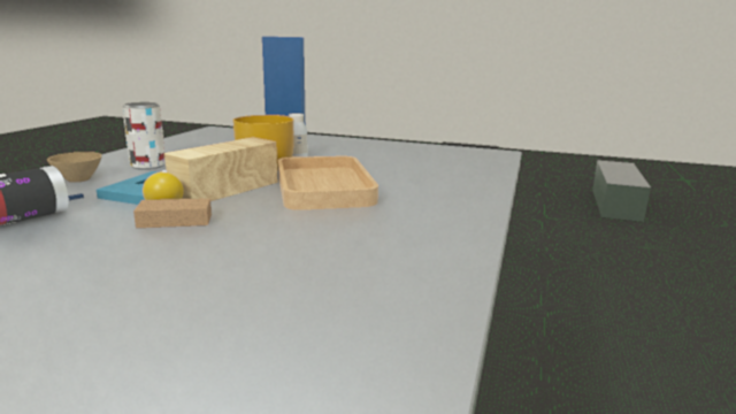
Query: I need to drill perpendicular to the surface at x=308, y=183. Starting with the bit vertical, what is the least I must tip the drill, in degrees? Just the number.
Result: 0
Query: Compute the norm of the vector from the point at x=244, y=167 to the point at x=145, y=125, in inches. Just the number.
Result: 10.1
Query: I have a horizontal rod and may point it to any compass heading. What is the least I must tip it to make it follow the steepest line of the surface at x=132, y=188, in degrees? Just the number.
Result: 0
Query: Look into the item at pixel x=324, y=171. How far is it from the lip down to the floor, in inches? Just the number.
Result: 0.8
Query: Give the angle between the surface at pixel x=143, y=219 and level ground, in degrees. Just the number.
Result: 90
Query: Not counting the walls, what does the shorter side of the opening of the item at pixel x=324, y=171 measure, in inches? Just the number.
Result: 5.4
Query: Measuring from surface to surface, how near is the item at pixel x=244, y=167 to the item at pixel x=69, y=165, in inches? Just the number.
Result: 7.1
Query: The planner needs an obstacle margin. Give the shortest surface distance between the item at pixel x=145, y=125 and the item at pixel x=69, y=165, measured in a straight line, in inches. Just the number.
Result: 2.4
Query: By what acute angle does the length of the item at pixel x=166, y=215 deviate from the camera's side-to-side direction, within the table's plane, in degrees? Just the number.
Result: 10
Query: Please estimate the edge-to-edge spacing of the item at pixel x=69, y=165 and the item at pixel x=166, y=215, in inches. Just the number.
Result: 8.9
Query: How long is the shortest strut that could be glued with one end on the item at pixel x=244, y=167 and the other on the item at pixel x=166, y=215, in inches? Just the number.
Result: 1.6
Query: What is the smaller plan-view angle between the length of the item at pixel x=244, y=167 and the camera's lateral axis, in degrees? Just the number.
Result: 53
